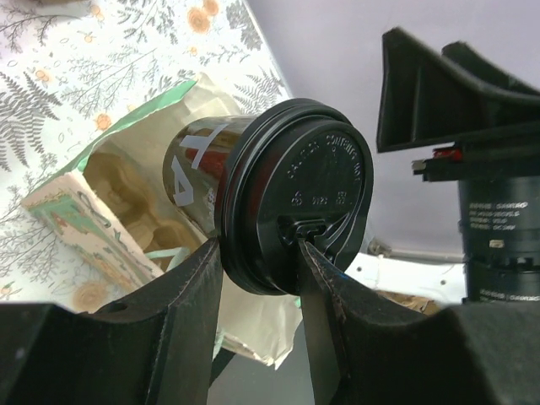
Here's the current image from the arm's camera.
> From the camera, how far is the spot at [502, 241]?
0.20 m.
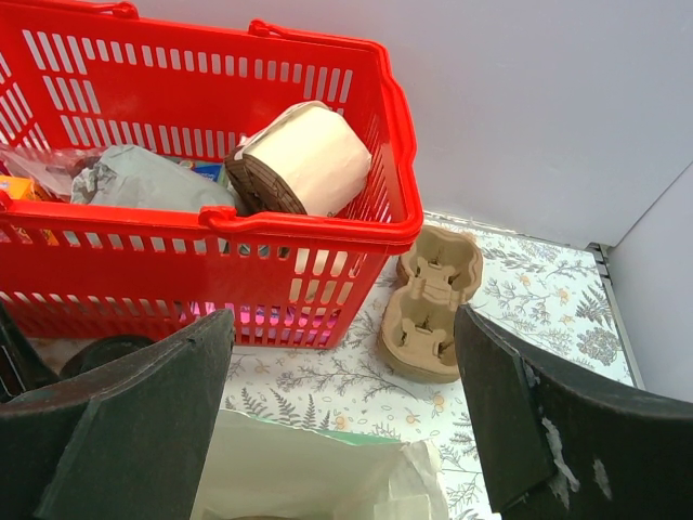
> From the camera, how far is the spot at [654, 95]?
0.52 m.
